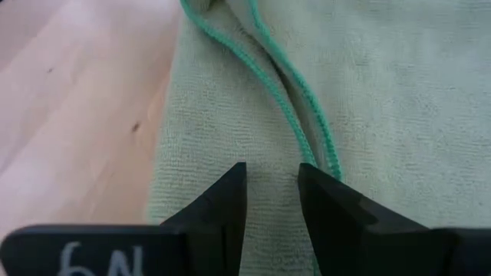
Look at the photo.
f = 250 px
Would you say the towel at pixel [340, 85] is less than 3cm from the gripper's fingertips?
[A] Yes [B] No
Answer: [B] No
